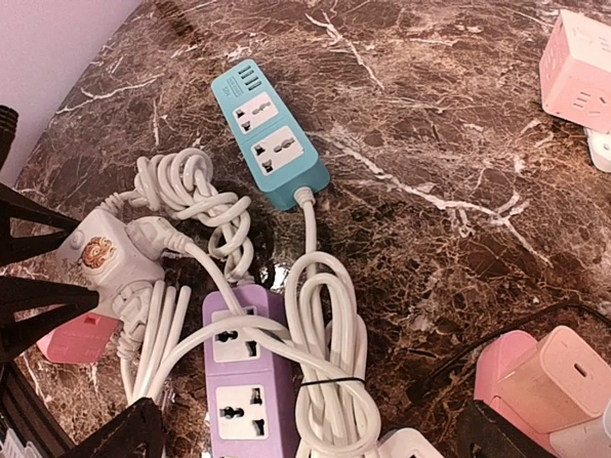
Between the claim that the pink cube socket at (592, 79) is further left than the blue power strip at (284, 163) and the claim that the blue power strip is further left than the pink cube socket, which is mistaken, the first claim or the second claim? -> the first claim
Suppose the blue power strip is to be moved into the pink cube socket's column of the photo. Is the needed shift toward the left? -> no
